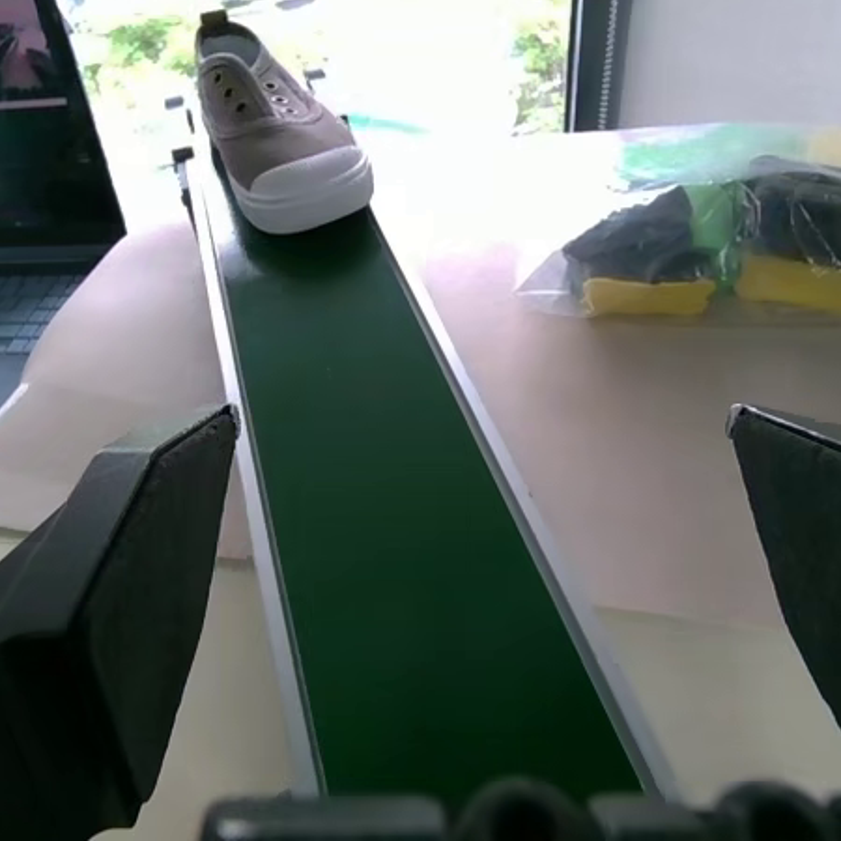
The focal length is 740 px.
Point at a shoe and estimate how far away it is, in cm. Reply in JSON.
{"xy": [299, 172], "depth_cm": 32.2}
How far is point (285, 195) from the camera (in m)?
0.318
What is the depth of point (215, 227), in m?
0.341
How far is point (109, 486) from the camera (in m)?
0.072
